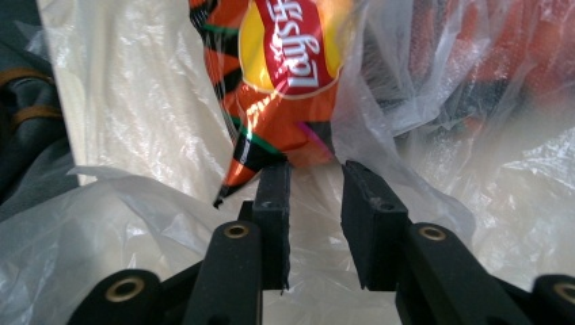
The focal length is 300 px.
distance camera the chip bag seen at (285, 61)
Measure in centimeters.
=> 8.4 cm
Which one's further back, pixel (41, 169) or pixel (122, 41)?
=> pixel (41, 169)
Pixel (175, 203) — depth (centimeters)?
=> 13.2 cm
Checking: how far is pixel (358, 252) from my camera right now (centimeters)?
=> 8.2 cm
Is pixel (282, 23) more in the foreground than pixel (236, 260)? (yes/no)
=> no
